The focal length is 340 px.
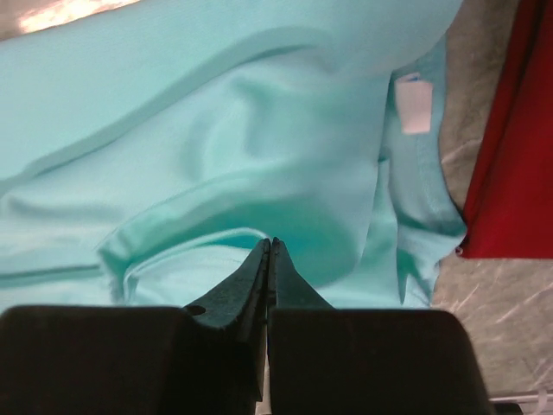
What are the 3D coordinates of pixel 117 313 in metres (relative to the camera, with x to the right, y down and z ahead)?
(-0.017, 0.011, 0.034)

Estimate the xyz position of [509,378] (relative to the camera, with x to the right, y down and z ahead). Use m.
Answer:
(0.229, 0.175, 0.341)

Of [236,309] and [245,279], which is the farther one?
[245,279]

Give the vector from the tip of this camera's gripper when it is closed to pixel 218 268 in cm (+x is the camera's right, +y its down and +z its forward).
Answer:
(-3.9, 2.4, 8.1)

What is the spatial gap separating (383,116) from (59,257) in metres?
0.237

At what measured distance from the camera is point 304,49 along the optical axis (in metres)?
0.155

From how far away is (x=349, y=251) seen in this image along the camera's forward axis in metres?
0.209

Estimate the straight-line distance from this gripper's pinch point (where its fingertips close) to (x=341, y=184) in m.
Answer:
0.063

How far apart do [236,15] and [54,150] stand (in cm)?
13.0

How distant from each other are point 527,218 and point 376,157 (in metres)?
0.091

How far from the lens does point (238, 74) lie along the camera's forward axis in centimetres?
16.0

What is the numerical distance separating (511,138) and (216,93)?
14.2 centimetres

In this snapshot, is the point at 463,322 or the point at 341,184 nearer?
the point at 341,184

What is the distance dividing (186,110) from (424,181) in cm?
14.0

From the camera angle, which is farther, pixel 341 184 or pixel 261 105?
pixel 341 184

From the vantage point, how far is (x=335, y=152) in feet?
0.592

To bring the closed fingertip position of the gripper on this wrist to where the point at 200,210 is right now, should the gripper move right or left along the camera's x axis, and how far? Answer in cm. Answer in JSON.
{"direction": "left", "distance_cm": 4.5}

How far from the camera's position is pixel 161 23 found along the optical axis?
0.496ft

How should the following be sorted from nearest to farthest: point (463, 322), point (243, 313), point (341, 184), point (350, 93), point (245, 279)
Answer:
1. point (243, 313)
2. point (245, 279)
3. point (350, 93)
4. point (341, 184)
5. point (463, 322)

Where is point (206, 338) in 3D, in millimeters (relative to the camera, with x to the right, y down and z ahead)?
(-10, 17, 44)

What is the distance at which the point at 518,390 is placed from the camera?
355 mm

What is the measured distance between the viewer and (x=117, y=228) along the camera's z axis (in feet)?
0.712

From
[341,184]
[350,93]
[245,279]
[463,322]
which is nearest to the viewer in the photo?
[245,279]

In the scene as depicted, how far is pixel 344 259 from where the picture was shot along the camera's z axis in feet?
0.695

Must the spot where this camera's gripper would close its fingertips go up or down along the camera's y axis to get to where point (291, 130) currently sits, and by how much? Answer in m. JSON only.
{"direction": "up", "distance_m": 0.057}

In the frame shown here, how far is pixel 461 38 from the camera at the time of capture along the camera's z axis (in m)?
0.155

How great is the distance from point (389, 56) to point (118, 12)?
0.123 meters
